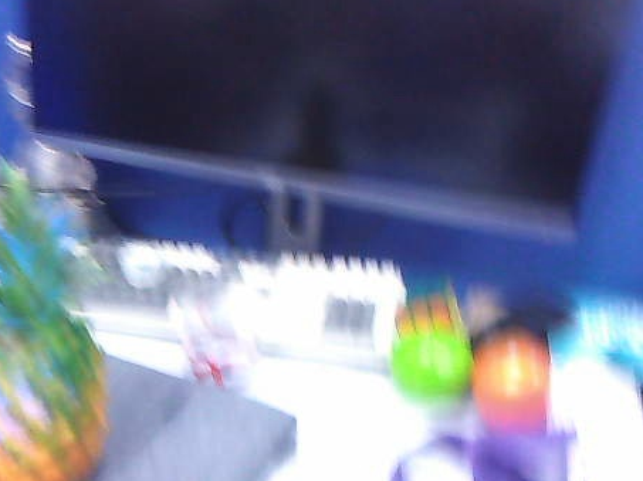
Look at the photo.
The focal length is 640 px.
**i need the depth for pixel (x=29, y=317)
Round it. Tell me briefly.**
40 cm, roughly.

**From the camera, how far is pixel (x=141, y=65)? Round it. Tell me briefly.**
69 cm from the camera.

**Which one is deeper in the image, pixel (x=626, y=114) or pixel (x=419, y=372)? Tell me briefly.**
My answer is pixel (x=626, y=114).

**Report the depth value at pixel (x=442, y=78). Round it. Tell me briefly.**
Approximately 60 cm.

